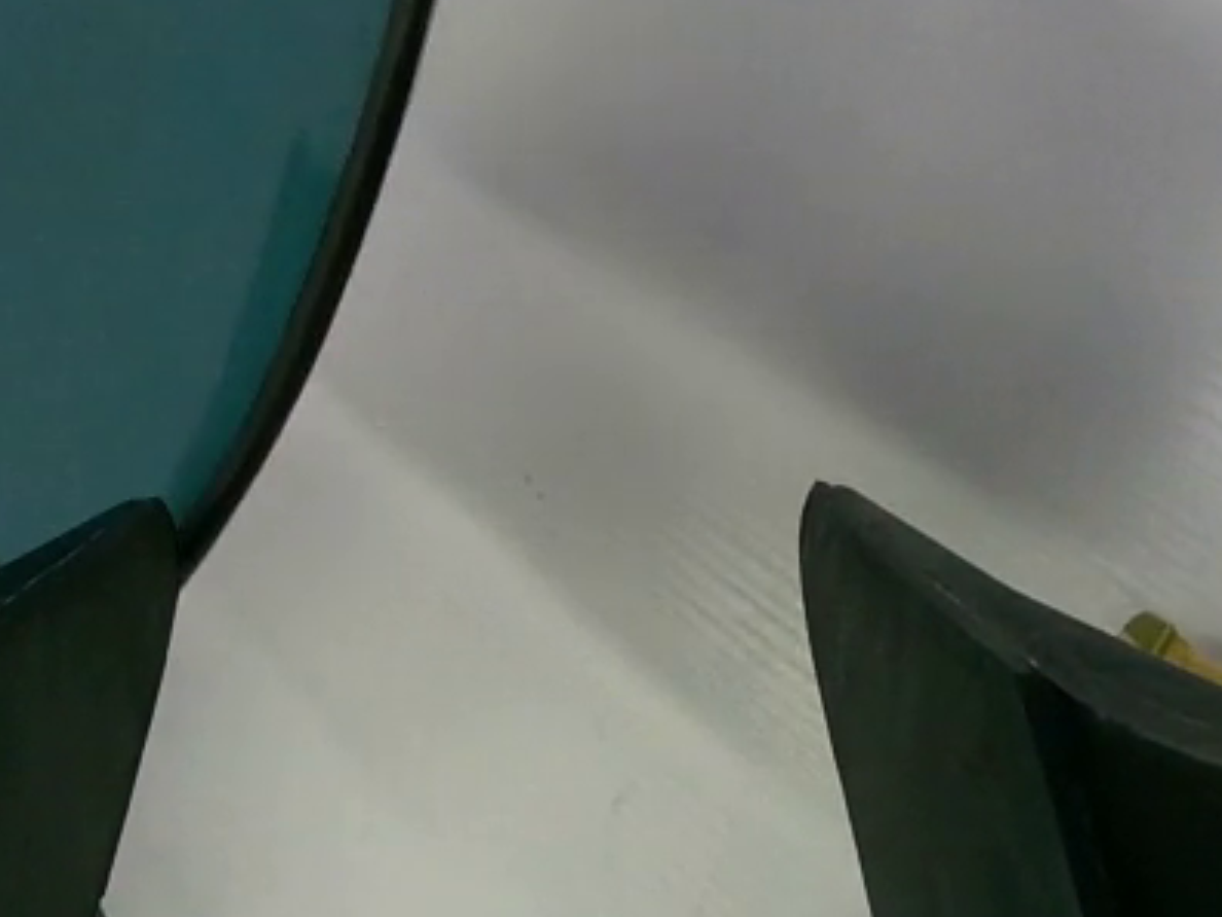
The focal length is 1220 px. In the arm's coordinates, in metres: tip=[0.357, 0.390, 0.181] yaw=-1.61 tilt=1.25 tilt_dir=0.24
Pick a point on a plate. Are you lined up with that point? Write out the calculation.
Plate: pixel (1, 13)
Where the gripper would land, going straight down: (945, 593)
Error right in the picture: about -0.050 m
Error up in the picture: about 0.069 m
Picture right, in the arm's axes = (cos(yaw), sin(yaw)) = (cos(-1.61), sin(-1.61)) = (-0.039, -0.999)
Picture up, in the arm's axes = (-sin(yaw), cos(yaw)) = (0.999, -0.039)
Move = error right * picture right + error up * picture up = -0.050 * (-0.039, -0.999) + 0.069 * (0.999, -0.039) = (0.071, 0.047) m
Goal = tip + move = (0.357, 0.390) + (0.071, 0.047) = (0.428, 0.437) m
Distance to move = sqrt(0.071^2 + 0.047^2) = 0.085 m
Lined up (within 0.02 m)? 0.085 >= 0.02, so no
